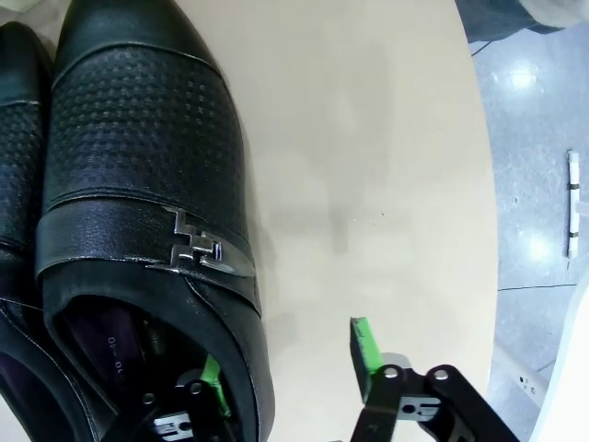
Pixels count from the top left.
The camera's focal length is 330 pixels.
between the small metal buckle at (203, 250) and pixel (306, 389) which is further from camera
That would be pixel (306, 389).
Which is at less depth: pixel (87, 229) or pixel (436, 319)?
Pixel (87, 229) is closer.
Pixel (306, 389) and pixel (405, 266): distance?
It's about 10.6 cm.
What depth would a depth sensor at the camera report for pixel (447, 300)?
Estimated at 20.2 cm.
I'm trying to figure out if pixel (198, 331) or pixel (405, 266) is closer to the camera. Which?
Pixel (198, 331) is nearer the lens.
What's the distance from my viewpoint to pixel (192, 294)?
Roughly 10.5 cm from the viewpoint.
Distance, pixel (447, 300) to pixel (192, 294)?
Estimated: 16.8 cm.
